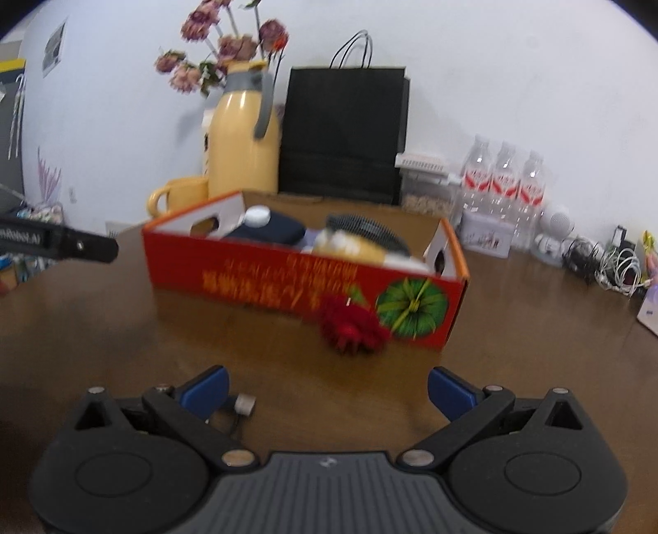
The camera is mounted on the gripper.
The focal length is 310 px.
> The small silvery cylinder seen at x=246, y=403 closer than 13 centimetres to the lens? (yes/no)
No
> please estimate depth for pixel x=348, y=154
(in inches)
22 inches
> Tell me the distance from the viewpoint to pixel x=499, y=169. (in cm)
53 centimetres
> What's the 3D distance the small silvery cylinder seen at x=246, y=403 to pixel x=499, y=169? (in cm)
63 centimetres
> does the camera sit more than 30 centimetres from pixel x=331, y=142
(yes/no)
Yes
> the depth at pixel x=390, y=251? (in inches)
10 inches
